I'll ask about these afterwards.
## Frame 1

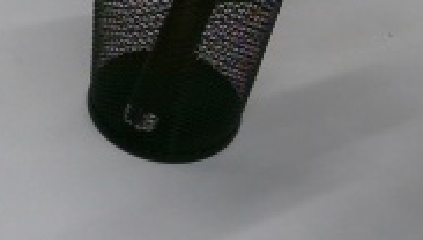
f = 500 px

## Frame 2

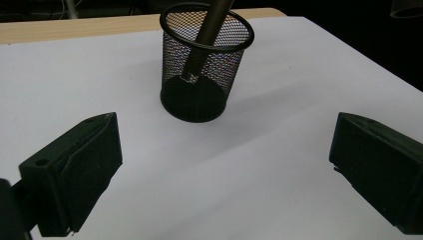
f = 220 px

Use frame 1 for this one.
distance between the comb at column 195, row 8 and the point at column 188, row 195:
0.091 m
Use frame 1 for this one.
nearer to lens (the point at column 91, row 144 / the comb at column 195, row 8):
the comb at column 195, row 8
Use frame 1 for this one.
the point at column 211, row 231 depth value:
0.224 m
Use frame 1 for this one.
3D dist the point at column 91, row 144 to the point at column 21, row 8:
0.119 m
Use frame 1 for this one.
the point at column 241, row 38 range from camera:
0.205 m
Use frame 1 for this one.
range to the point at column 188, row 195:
0.237 m
